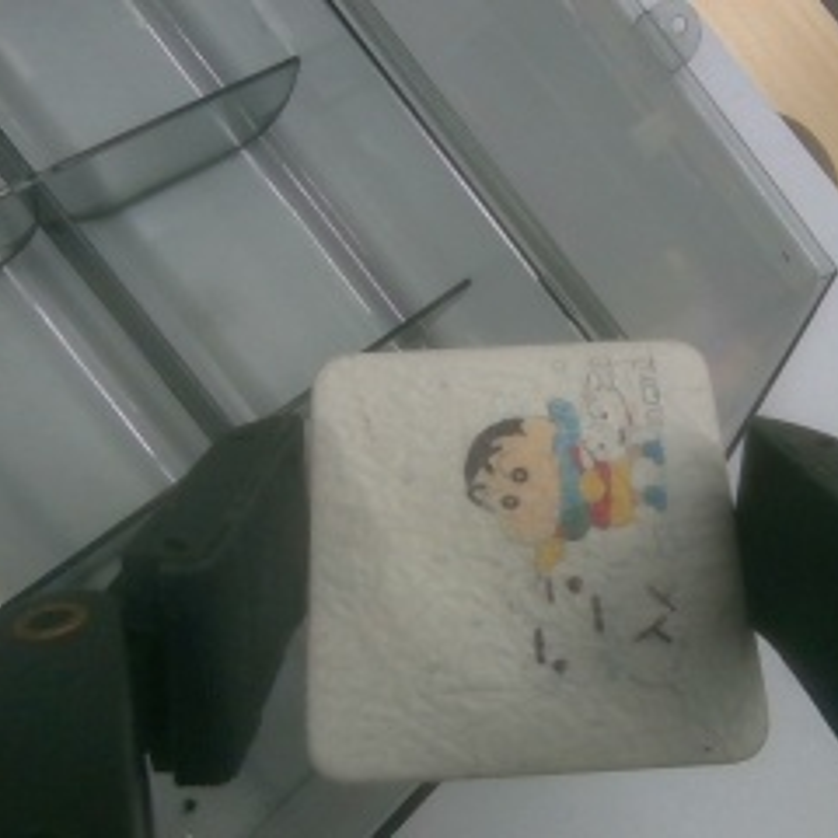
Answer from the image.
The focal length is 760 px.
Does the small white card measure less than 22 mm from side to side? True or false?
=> false
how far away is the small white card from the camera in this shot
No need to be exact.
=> The small white card sits about 84 mm away.
